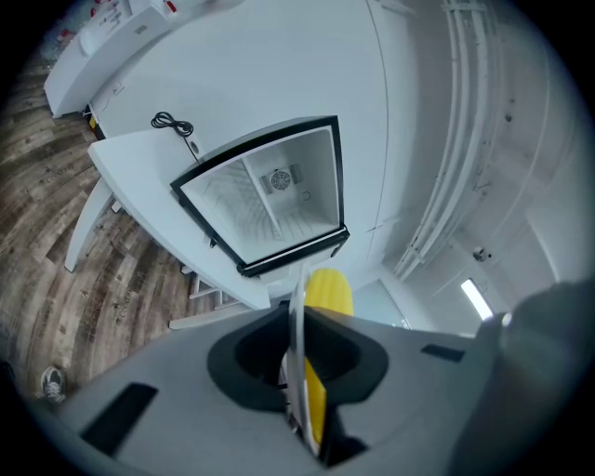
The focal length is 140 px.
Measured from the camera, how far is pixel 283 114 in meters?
0.559

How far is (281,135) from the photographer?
28.6cm

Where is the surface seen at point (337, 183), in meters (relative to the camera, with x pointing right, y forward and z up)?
(0.132, 0.421, 0.176)

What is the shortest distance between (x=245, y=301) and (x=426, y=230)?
2410 mm

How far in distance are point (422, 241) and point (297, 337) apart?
264.0 centimetres

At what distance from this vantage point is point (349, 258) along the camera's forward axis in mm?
2299

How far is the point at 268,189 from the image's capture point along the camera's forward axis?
0.583 m

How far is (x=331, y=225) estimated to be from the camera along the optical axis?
57.5cm

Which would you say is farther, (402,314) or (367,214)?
(402,314)

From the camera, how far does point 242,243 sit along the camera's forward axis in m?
0.575

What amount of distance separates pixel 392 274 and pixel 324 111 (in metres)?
3.285

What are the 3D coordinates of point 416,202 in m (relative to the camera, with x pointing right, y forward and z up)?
(1.885, 1.766, 0.572)

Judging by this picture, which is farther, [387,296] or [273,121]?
[387,296]

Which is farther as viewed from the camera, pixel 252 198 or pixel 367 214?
pixel 367 214

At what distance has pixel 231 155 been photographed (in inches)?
11.23

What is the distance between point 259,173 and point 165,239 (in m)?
0.411

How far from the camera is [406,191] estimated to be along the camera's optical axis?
1.554m

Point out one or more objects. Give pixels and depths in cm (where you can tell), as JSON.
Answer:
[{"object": "small black-framed fridge", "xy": [271, 195], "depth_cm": 60.8}, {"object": "coiled black cable", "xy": [171, 124]}]
